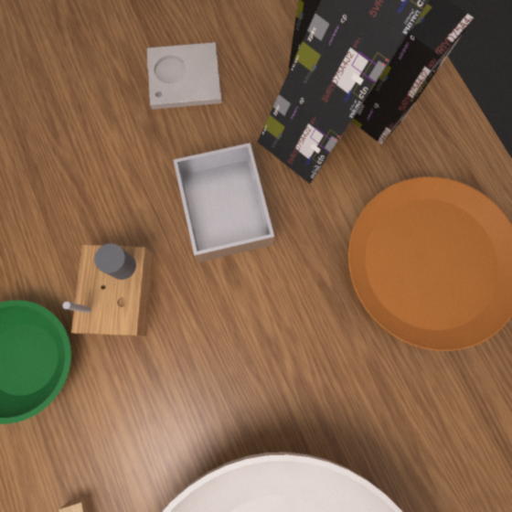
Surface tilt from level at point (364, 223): 34°
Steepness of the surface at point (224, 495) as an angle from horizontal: 40°
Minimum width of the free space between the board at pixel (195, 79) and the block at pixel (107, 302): 15.2 cm
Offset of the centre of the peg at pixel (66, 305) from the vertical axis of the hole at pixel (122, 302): 2.9 cm
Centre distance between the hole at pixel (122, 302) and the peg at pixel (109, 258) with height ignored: 3.1 cm
